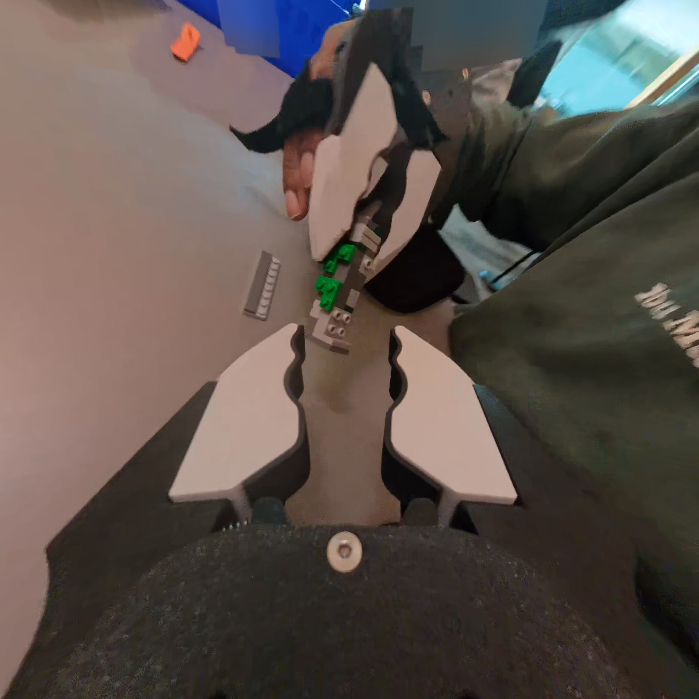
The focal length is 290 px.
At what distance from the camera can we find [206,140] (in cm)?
28.5

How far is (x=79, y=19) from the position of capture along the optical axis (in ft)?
0.912

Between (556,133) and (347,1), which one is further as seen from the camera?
(347,1)

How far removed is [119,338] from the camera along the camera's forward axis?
0.167 metres

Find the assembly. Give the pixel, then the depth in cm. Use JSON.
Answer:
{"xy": [336, 295], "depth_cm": 15.2}

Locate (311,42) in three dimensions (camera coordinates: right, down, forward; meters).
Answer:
(-0.056, -0.450, 0.431)

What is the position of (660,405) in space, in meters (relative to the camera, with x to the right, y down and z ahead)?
(0.205, 0.037, 0.194)

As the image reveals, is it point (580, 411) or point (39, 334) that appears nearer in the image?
point (39, 334)

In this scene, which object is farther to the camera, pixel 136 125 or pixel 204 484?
pixel 136 125

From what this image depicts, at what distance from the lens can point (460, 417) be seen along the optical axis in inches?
3.17

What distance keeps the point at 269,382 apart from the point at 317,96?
0.146 metres

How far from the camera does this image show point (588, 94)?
4122 millimetres

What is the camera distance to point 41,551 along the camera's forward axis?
4.61 inches

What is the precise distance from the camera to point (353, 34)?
0.129 metres

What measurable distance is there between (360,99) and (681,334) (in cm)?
25.3

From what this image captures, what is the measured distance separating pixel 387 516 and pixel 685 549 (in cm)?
17.1

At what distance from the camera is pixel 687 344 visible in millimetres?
195

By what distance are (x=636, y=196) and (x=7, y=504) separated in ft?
1.630
